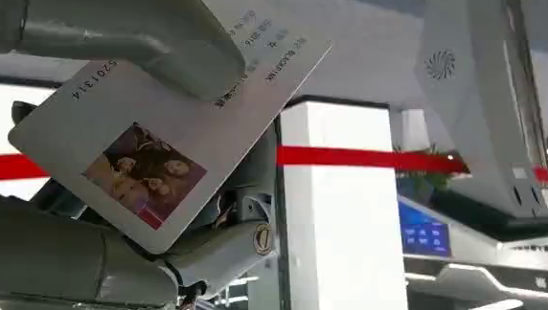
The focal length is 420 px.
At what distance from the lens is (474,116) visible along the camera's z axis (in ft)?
4.068

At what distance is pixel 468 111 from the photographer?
125.5 centimetres

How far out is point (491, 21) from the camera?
130.9 centimetres

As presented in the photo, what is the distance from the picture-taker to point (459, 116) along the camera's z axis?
1276mm

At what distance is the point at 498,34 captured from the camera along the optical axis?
131.3cm

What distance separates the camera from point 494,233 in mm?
1054

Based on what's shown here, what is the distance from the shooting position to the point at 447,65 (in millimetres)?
1313

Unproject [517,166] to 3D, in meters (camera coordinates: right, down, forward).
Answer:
(0.679, 0.031, 1.231)

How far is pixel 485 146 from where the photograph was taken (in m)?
1.210

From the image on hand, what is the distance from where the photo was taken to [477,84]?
123.6cm
